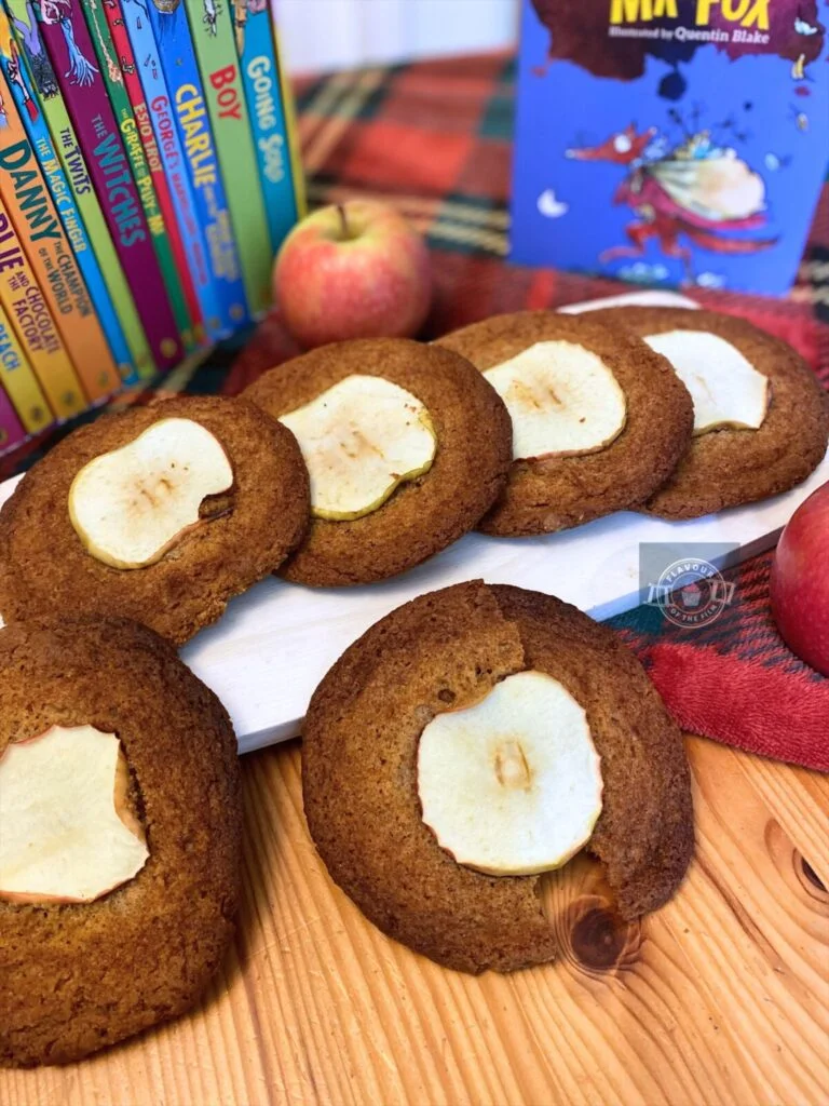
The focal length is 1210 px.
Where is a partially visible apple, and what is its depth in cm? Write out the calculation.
Pixel: (353, 275)
Opposite edges: (274, 286), (427, 265)
Apparent size = sqrt((427 - 274)**2 + (286 - 265)**2) = 154 px
Real size ~ 6.0 cm
Distance from the camera = focal length * real size / apparent size = 1210 * 6.0 / 154 = 47.1 cm
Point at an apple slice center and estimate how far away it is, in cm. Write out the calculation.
Pixel: (512, 779)
Opposite edges: (486, 872), (541, 673)
Apparent size = sqrt((541 - 486)**2 + (872 - 673)**2) = 206 px
Real size ~ 5.6 cm
Distance from the camera = focal length * real size / apparent size = 1210 * 5.6 / 206 = 32.9 cm
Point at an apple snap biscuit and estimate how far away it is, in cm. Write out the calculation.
Pixel: (427, 693)
Opposite edges: (302, 767), (687, 773)
Apparent size = sqrt((687 - 302)**2 + (773 - 767)**2) = 385 px
Real size ~ 10.6 cm
Distance from the camera = focal length * real size / apparent size = 1210 * 10.6 / 385 = 33.3 cm
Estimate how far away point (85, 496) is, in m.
0.366
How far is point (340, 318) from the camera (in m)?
0.467
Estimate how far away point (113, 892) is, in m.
0.309
